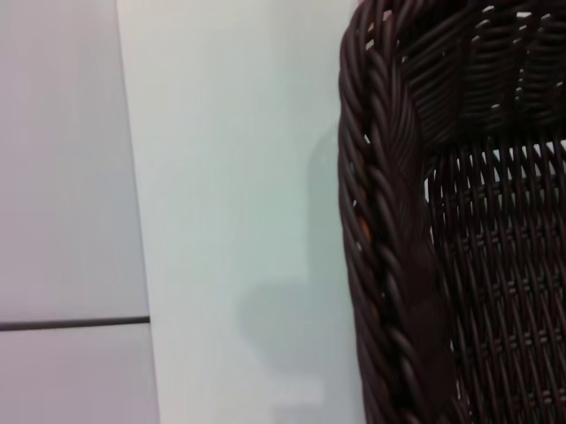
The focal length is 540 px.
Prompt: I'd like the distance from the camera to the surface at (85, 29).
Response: 14.0 in from the camera.

